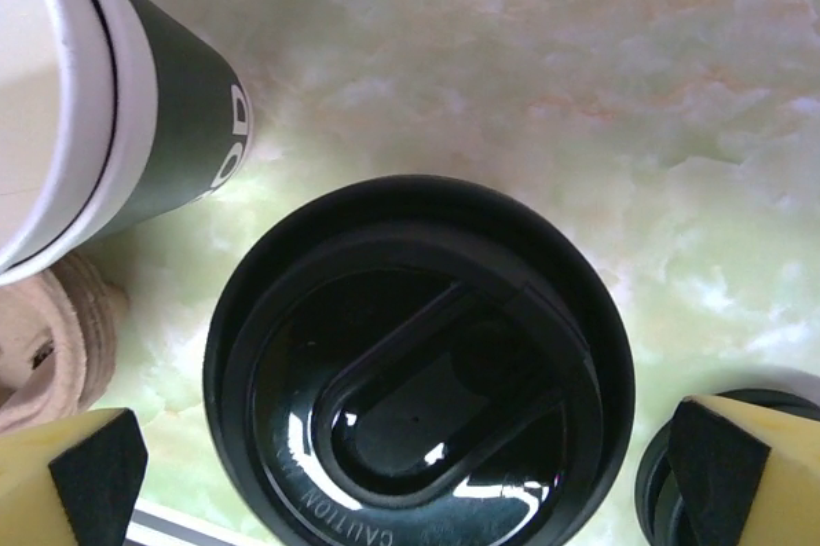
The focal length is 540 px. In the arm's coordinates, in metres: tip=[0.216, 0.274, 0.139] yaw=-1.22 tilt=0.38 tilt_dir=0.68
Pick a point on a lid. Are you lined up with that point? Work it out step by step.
Lid: at (409, 388)
Where the gripper would land: (408, 418)
Gap right in the picture ≈ 0.000 m
Gap up in the picture ≈ 0.005 m
Picture right, in the arm's axes = (cos(yaw), sin(yaw)) = (cos(-1.22), sin(-1.22)) = (0.344, -0.939)
Picture up, in the arm's axes = (-sin(yaw), cos(yaw)) = (0.939, 0.344)
Move = gap right · picture right + gap up · picture up = 0.000 · (0.344, -0.939) + 0.005 · (0.939, 0.344) = (0.005, 0.002) m
Goal = tip + move = (0.216, 0.274) + (0.005, 0.002) = (0.221, 0.276) m
Length of the move = √(0.005² + 0.002²) = 0.005 m
Lined up (within 0.02 m)? 0.005 < 0.02, so yes
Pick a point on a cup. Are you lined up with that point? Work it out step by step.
Cup: at (99, 117)
Where the gripper would land: (408, 418)
Gap right in the picture ≈ -0.060 m
Gap up in the picture ≈ 0.057 m
Picture right, in the arm's axes = (cos(yaw), sin(yaw)) = (cos(-1.22), sin(-1.22)) = (0.344, -0.939)
Picture up, in the arm's axes = (-sin(yaw), cos(yaw)) = (0.939, 0.344)
Move = gap right · picture right + gap up · picture up = -0.060 · (0.344, -0.939) + 0.057 · (0.939, 0.344) = (0.033, 0.076) m
Goal = tip + move = (0.216, 0.274) + (0.033, 0.076) = (0.249, 0.350) m
Length of the move = √(0.033² + 0.076²) = 0.083 m
Lined up (within 0.02 m)? 0.083 ≥ 0.02, so no
